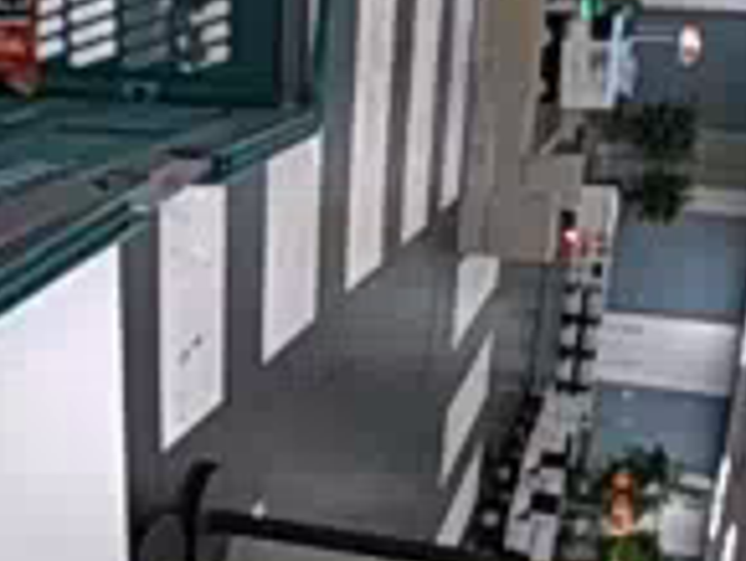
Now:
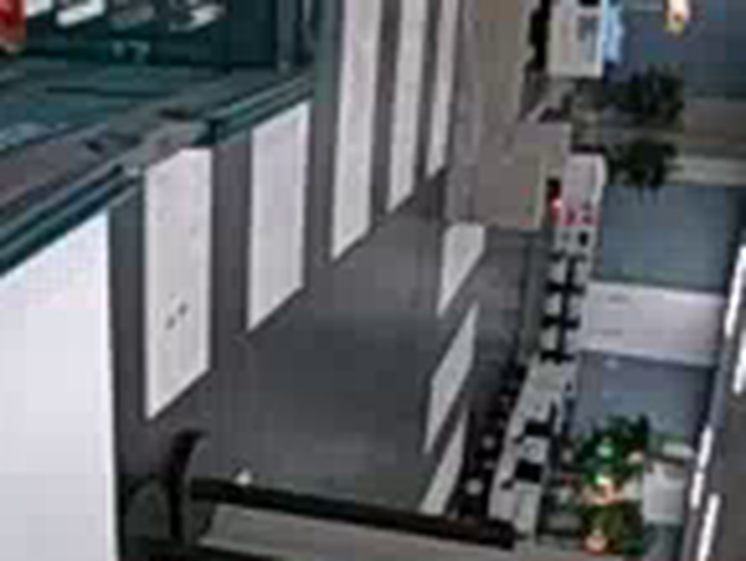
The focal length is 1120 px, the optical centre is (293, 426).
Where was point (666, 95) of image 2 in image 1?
[678, 126]
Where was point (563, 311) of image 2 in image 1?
[578, 342]
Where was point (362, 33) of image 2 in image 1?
[374, 71]
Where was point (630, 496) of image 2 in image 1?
[647, 527]
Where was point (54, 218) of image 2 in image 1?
[63, 252]
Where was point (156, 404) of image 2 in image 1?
[171, 436]
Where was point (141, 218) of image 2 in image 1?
[155, 255]
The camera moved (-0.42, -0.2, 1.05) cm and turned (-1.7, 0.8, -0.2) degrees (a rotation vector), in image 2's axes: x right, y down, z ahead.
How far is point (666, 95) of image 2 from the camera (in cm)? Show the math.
In image 1: (678, 126)
Lens distortion: small
With the camera's turn undone = (678, 126) rotated by (1.7, -0.8, 0.2) degrees = (665, 93)
Disparity in y = 93 - 95 = -2 px, too small to triangulate
Depth: about 1353.7 cm
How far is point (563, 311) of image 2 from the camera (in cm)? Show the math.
In image 1: (578, 342)
Lens distortion: small
With the camera's turn undone = (578, 342) rotated by (1.7, -0.8, 0.2) degrees = (562, 310)
Disparity in x = 562 - 563 = -1 px, too small to triangulate
Depth: about 1406.6 cm
